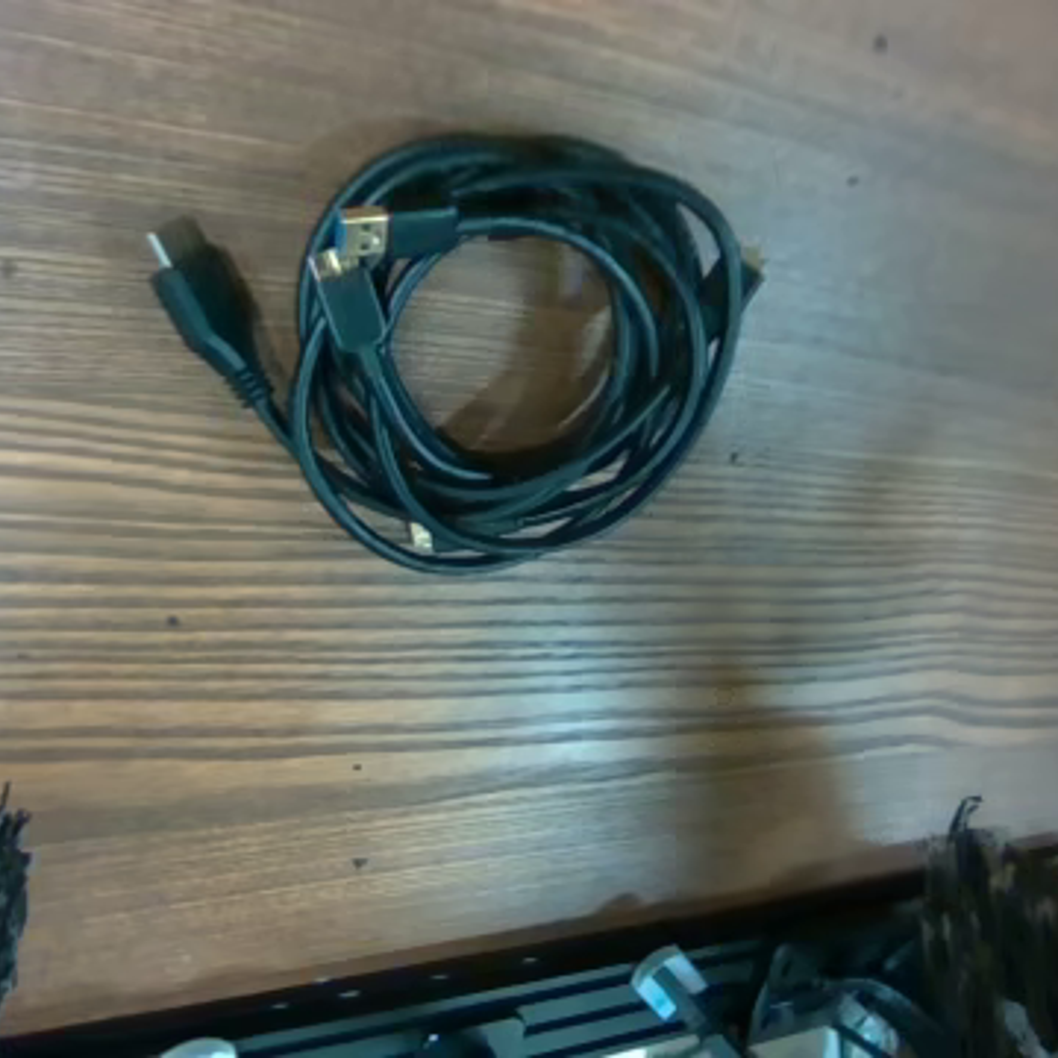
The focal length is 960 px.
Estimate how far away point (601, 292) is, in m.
0.305
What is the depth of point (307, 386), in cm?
25.9
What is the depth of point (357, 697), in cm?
33.2
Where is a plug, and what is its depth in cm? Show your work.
Location: (198, 280)
Edge pixels: (168, 225), (256, 401)
Size in the image = √((256 − 168)² + (401 − 225)²) = 197 px
Actual size ≈ 5.1 cm
Distance = focal length × actual size / size in the image = 960 × 5.1 / 197 = 24.9 cm
